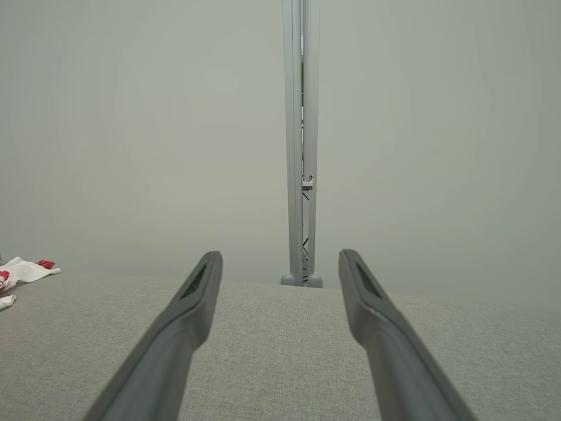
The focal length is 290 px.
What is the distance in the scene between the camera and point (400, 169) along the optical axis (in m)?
0.636

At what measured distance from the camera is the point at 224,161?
68.9 cm

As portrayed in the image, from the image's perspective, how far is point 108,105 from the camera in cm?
69.0

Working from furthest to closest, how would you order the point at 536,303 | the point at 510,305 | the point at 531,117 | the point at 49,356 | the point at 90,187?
the point at 90,187 > the point at 536,303 > the point at 531,117 > the point at 510,305 > the point at 49,356

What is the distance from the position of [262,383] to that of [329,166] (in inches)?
19.66

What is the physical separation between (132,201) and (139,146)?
14.5 centimetres

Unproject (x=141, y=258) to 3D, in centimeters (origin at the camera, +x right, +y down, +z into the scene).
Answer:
(-39.1, 13.6, 79.5)

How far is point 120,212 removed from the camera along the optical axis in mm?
764

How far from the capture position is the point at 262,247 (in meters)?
0.733

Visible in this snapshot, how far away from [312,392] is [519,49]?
68.3cm

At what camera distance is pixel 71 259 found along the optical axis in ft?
2.727

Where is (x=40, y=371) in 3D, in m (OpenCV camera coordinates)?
(-0.247, 0.165, 0.272)

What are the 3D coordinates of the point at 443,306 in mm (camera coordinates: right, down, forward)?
(232, 136, 400)

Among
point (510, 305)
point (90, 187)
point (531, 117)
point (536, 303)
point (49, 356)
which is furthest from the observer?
point (90, 187)

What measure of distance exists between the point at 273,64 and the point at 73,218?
2.207 ft

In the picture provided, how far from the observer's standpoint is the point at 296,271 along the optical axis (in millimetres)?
742

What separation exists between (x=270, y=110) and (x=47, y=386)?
586 mm

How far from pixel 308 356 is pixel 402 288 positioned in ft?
1.614

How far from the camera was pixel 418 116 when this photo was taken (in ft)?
1.980

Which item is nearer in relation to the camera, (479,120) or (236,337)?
(236,337)

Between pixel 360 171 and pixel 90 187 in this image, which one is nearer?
pixel 360 171

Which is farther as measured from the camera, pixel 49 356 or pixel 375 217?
pixel 375 217

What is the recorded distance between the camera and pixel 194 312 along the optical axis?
0.075 metres
